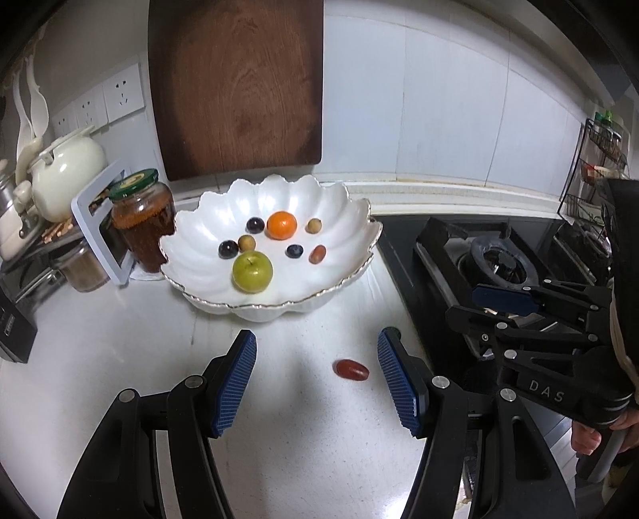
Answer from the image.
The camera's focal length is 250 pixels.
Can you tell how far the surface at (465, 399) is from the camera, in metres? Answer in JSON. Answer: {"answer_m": 0.062}
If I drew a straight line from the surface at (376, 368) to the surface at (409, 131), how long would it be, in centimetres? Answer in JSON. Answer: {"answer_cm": 39.5}
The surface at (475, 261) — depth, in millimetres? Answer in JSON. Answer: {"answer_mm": 266}
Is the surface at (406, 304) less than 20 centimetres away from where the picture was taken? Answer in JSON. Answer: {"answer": false}
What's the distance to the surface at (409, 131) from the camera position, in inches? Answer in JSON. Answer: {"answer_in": 14.6}
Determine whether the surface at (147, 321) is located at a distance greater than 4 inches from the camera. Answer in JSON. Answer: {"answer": true}
